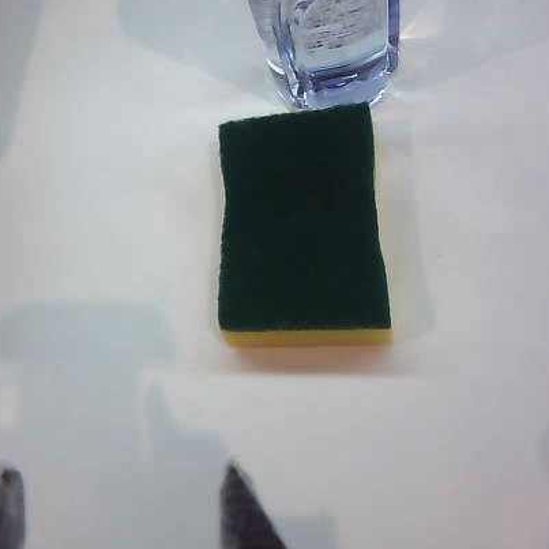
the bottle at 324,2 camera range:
241mm
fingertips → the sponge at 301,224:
185mm
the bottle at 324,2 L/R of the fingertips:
right
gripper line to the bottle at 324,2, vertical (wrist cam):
31mm up
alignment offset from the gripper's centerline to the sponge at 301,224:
56mm right / 55mm down
